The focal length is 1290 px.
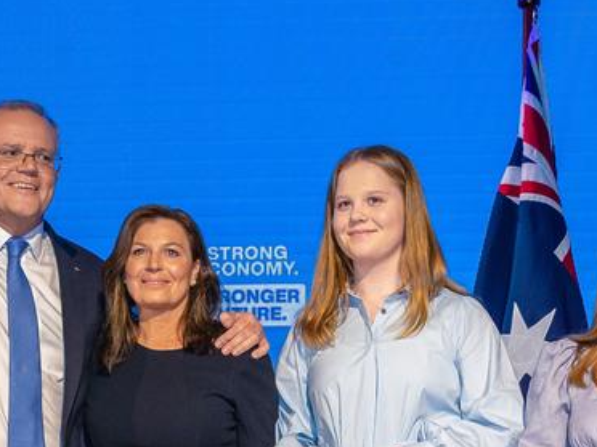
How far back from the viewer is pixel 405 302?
2.88 meters

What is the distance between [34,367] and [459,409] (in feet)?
3.43

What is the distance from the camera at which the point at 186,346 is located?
319cm

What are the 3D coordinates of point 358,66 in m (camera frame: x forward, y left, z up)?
(4.23, -0.20, 0.52)

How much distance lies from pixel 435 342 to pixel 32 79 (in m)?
2.13

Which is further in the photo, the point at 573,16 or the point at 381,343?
the point at 573,16

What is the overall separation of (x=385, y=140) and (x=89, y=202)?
102 centimetres

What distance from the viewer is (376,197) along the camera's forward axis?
2887 mm

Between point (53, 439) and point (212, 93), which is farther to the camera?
point (212, 93)

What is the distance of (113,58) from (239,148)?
532 mm

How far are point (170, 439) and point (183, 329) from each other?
12.4 inches

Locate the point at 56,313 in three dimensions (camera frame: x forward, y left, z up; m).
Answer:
(3.27, 0.61, -0.23)

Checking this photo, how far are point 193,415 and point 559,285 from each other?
1291 millimetres

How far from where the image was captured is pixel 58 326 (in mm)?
3255

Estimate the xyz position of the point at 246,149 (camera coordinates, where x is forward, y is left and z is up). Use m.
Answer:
(4.29, 0.17, 0.24)

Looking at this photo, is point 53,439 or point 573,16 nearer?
point 53,439

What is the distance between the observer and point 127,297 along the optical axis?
331 centimetres

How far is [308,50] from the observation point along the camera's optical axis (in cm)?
427

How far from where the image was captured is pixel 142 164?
4.34 meters

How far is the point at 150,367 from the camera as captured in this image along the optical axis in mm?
3148

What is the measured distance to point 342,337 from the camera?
2896 mm
